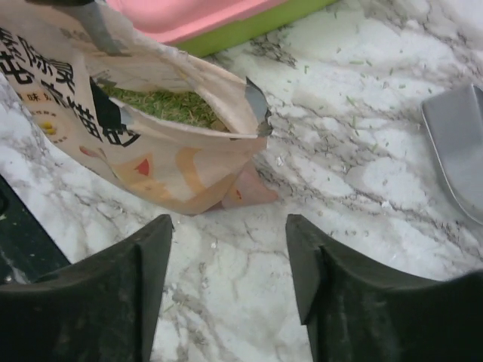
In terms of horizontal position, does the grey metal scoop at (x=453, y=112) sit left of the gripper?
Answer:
no
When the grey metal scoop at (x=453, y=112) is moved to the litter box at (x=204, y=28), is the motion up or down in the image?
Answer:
up
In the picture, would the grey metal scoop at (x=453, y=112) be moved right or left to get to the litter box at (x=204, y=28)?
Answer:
left
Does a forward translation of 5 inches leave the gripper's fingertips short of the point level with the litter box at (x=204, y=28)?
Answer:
yes
